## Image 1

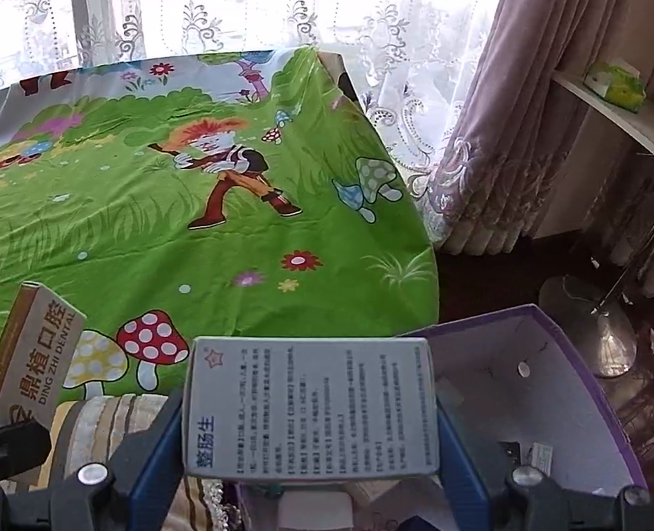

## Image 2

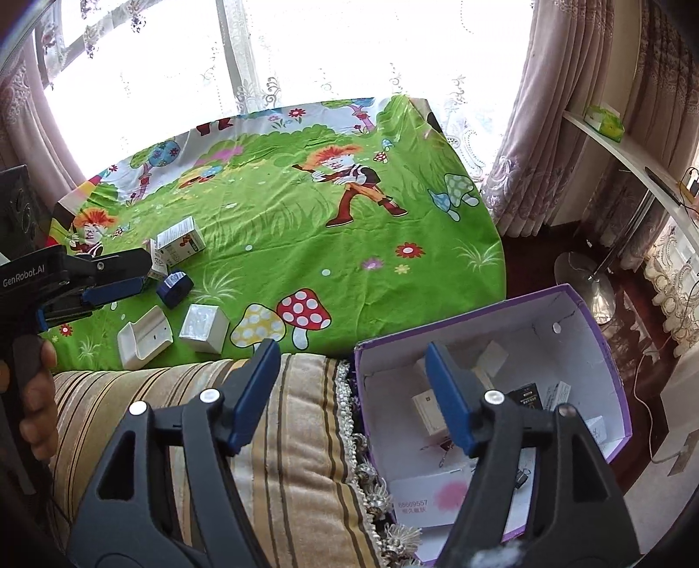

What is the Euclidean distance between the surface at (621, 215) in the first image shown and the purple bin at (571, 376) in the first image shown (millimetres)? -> 1338
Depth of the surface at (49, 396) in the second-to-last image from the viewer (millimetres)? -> 128
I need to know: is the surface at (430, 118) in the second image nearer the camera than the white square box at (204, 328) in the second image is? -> No.
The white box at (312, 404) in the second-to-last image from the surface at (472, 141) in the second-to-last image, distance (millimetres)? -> 993
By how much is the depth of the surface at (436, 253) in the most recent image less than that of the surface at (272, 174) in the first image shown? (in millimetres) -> 153
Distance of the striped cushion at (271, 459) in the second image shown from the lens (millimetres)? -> 132
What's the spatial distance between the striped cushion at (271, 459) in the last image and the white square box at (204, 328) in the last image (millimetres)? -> 161
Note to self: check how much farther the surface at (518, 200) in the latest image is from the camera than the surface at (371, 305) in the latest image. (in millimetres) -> 599
